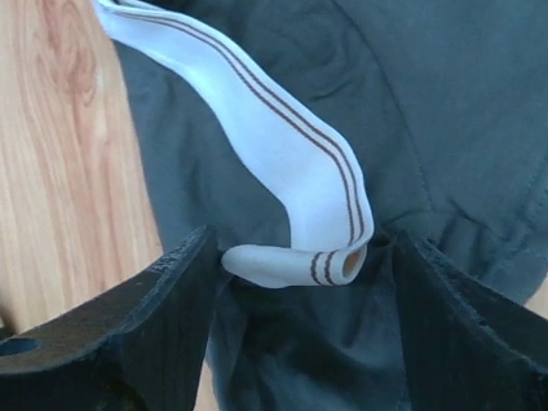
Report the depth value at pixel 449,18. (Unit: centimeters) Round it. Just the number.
17
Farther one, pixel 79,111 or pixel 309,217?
pixel 79,111
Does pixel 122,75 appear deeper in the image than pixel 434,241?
Yes.
